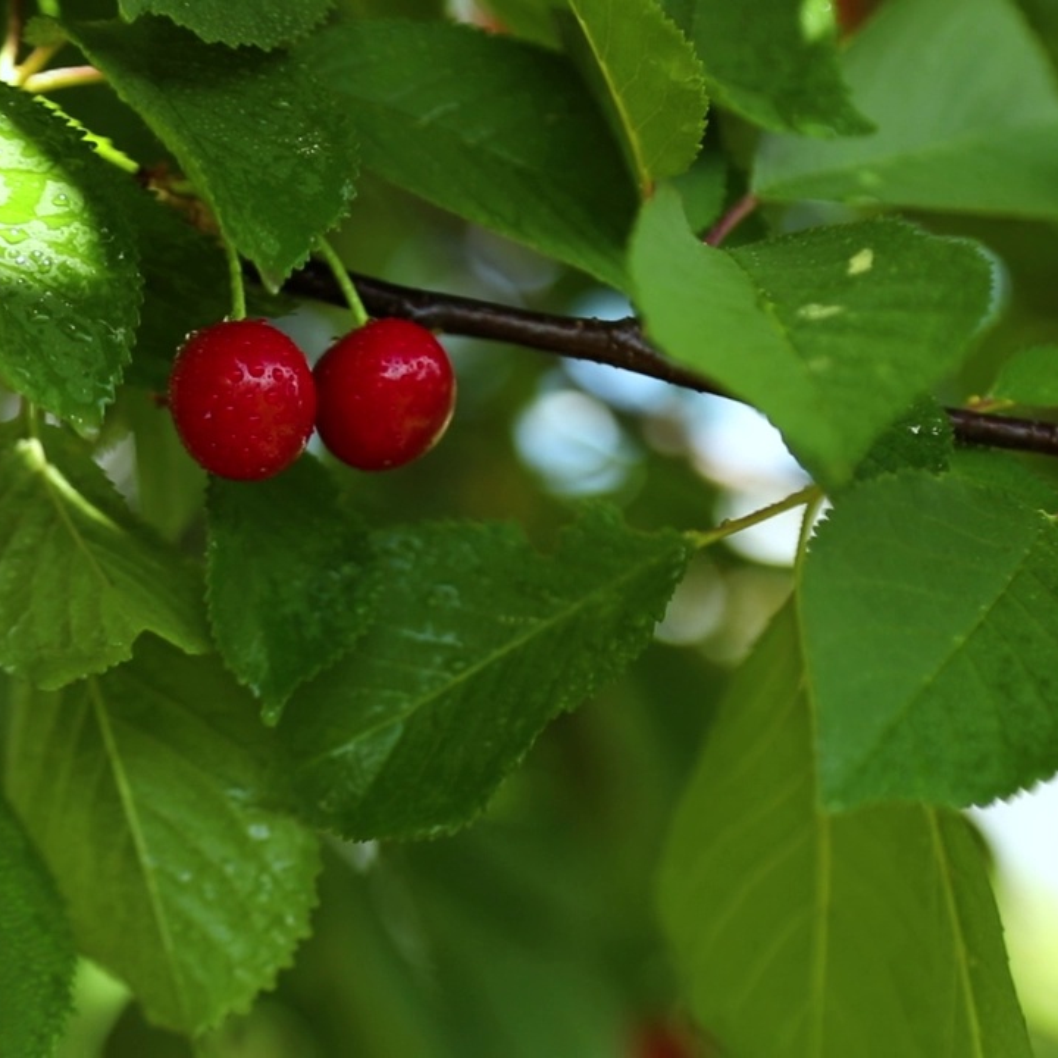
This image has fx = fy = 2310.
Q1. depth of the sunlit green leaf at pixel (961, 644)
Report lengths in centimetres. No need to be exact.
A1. The sunlit green leaf at pixel (961, 644) sits about 26 cm away.

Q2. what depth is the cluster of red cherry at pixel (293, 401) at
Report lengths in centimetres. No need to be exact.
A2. Looks like 29 cm.

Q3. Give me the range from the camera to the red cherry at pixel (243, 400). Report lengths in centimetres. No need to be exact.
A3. The red cherry at pixel (243, 400) sits about 28 cm away.

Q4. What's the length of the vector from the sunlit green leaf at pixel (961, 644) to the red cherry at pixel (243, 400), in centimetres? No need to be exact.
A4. My estimate is 9 cm.

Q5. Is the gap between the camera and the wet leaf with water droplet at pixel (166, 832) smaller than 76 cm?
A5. Yes.

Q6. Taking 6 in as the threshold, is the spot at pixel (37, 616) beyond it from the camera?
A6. Yes.

